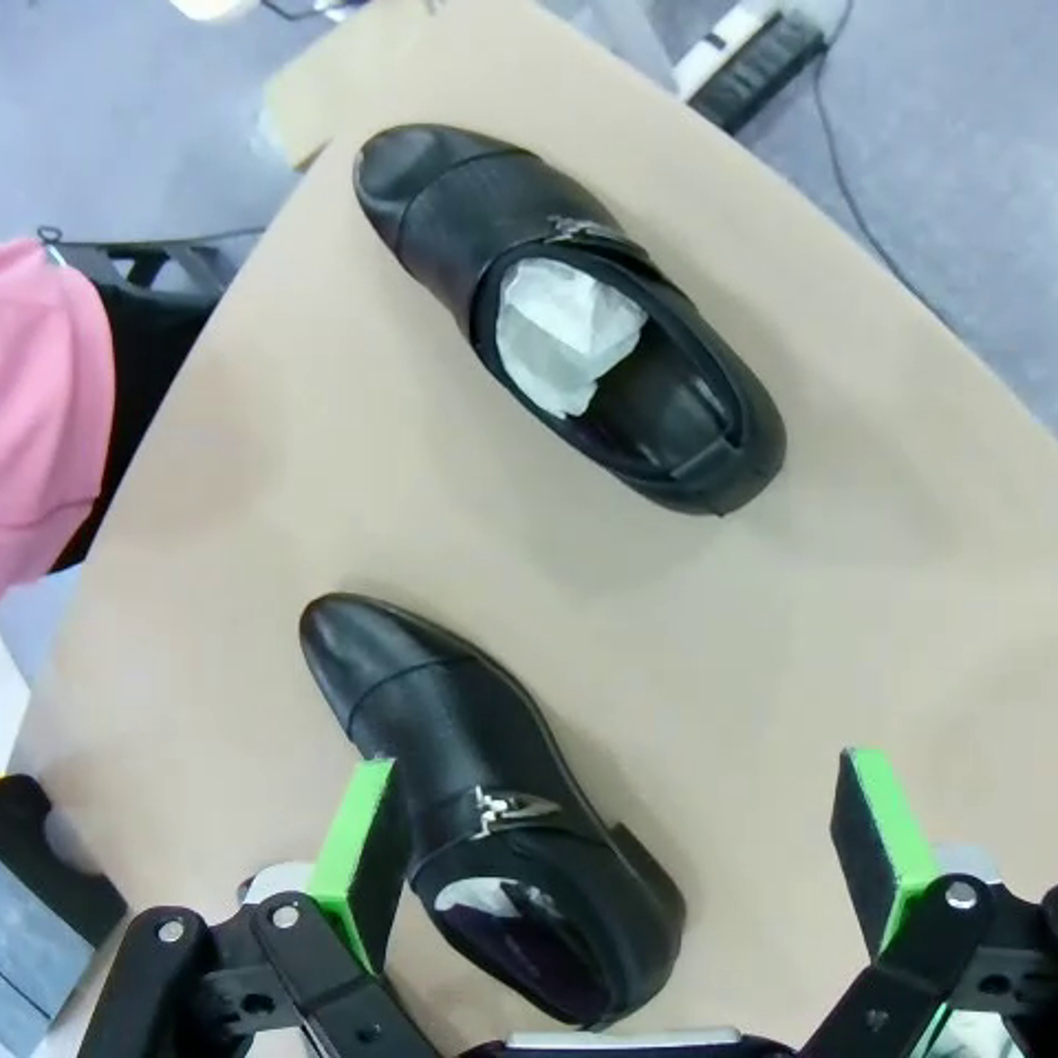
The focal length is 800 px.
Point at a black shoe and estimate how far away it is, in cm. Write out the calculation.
Pixel: (682, 419)
Opposite edges: (496, 378), (640, 248)
Apparent span = √((640 - 496)² + (378 - 248)²) = 194 px
Physical span ≈ 7.8 cm
Depth = focal length × physical span / apparent span = 800 × 7.8 / 194 = 32.2 cm
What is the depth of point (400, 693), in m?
0.390
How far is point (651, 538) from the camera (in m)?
0.389
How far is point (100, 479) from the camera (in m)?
0.675
